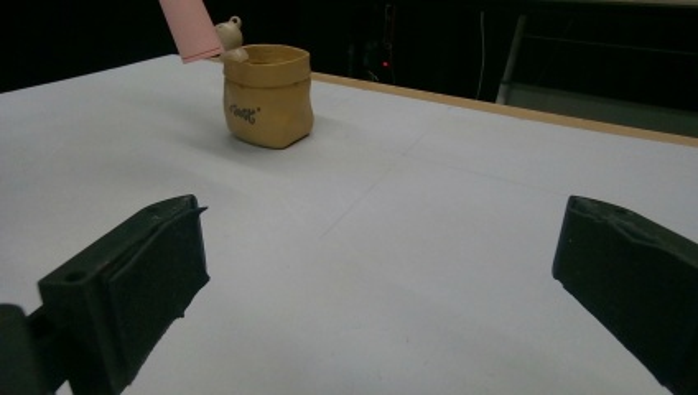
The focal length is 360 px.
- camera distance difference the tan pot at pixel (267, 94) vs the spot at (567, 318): 12 cm
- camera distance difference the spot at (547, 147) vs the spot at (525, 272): 13 cm
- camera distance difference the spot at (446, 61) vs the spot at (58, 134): 130 cm
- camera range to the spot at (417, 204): 26 cm
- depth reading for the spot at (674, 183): 28 cm
